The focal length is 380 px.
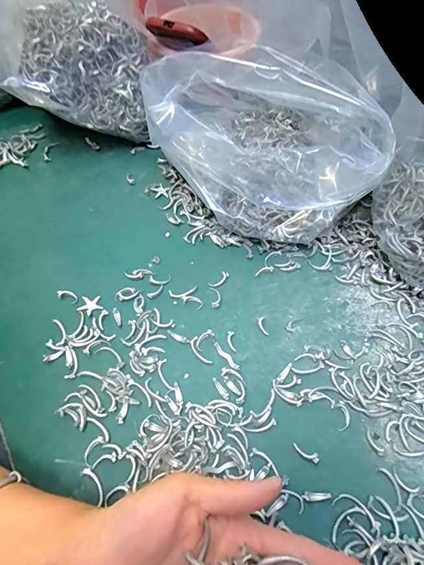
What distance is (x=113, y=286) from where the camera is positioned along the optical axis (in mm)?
390

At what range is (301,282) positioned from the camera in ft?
1.28

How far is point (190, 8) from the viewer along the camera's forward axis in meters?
0.54

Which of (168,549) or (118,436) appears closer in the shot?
(168,549)

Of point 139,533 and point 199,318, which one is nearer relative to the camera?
point 139,533

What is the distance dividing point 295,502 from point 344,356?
13.0 centimetres

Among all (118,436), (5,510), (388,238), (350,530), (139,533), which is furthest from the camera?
(388,238)

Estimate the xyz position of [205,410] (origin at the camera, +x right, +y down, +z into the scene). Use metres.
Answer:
(-0.005, 0.108, 0.315)

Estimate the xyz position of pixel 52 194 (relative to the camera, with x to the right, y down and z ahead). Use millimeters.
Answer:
(-199, -109, 467)

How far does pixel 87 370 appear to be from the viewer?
1.115 feet

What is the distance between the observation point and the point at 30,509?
0.708ft

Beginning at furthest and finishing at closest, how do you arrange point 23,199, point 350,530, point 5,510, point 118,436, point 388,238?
point 23,199 → point 388,238 → point 118,436 → point 350,530 → point 5,510

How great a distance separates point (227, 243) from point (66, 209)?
0.20 m

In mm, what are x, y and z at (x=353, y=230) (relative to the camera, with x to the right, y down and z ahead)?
(158, -58, 419)

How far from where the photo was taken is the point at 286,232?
1.288 ft

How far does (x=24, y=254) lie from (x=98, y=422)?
210 millimetres

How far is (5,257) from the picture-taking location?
1.342 ft

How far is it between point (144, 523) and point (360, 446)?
187 mm

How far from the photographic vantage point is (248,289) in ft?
1.27

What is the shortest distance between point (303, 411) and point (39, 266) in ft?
1.00

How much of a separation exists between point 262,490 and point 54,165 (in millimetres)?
462

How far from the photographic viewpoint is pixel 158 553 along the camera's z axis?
191 mm

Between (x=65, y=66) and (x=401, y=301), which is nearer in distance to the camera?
(x=401, y=301)
